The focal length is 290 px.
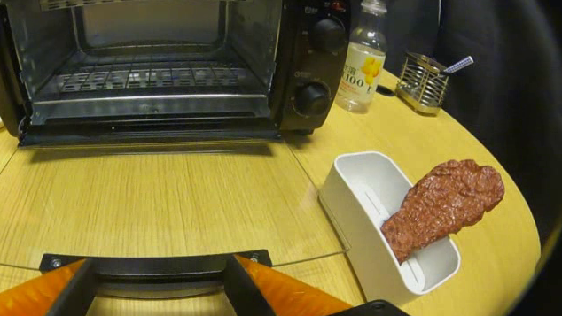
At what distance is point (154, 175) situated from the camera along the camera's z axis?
22.3cm

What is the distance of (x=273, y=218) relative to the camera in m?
0.22

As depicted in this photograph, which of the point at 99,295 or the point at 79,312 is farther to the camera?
the point at 99,295

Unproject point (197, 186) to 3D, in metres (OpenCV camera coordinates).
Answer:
(-0.068, 0.027, 0.225)

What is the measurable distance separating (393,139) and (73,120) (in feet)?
1.25

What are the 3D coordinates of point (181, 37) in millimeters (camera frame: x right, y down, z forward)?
(-142, -216, 387)

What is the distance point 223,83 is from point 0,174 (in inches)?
10.19

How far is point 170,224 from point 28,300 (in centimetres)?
12.5

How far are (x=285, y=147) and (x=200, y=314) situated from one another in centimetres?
20.3

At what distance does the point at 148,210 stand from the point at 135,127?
0.297 ft

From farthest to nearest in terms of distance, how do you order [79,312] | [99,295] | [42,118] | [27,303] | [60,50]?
[60,50]
[42,118]
[99,295]
[79,312]
[27,303]

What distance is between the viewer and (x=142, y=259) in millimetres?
140

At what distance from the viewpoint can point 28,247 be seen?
129 millimetres

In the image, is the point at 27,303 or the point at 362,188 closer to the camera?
the point at 27,303

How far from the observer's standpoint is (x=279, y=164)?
275 mm

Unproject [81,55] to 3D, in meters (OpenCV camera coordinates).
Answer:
(-0.271, -0.173, 0.306)

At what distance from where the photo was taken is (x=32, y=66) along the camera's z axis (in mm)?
181

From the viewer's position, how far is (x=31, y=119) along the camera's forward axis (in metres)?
0.19

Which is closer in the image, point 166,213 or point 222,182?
point 166,213

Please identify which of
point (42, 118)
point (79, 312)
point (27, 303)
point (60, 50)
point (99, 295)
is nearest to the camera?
point (27, 303)

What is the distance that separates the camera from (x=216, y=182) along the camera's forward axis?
0.770ft

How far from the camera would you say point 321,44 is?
23.0cm

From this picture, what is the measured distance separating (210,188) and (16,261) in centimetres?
16.7
